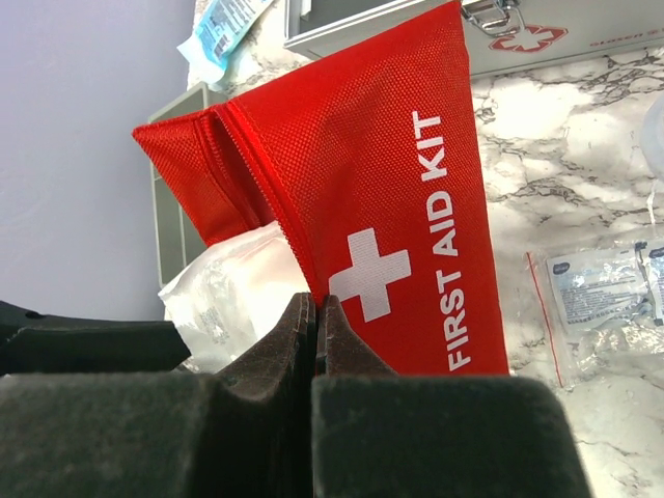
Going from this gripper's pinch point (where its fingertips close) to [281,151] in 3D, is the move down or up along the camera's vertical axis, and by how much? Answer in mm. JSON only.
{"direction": "up", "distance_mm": 51}

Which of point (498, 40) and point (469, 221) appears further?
point (498, 40)

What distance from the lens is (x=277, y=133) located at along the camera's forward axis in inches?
5.10

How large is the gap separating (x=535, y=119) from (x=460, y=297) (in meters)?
0.176

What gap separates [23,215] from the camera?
1.590ft

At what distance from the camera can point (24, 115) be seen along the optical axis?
1.524 ft

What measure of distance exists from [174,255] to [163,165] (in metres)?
0.430

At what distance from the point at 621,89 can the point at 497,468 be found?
0.949 feet

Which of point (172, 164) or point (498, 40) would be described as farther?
point (498, 40)

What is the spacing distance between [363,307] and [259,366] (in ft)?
0.241

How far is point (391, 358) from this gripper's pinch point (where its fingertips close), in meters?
0.036

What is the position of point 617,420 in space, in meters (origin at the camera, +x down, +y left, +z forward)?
(0.103, -0.173, 0.246)

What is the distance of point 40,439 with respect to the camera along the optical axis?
30 mm

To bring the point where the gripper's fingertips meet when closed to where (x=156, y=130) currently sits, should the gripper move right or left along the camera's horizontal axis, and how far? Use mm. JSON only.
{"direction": "left", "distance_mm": 58}

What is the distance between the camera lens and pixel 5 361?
0.600ft

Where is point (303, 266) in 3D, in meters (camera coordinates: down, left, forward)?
(0.005, 0.010, 0.134)

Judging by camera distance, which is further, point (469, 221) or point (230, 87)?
point (230, 87)

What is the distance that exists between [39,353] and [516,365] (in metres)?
0.284

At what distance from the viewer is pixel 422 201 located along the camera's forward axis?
148 mm

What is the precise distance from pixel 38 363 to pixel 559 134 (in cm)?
32.1

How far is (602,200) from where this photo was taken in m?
0.249

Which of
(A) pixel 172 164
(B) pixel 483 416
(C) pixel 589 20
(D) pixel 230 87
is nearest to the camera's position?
(B) pixel 483 416

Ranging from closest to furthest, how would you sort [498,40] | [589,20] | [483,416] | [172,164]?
[483,416]
[172,164]
[589,20]
[498,40]

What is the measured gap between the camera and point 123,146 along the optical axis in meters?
0.552

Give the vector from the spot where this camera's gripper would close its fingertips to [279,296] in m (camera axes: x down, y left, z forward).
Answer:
(-0.001, 0.018, 0.025)

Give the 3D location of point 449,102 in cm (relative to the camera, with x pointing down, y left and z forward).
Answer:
(-5.4, -4.1, 14.5)

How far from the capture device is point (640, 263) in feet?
0.756
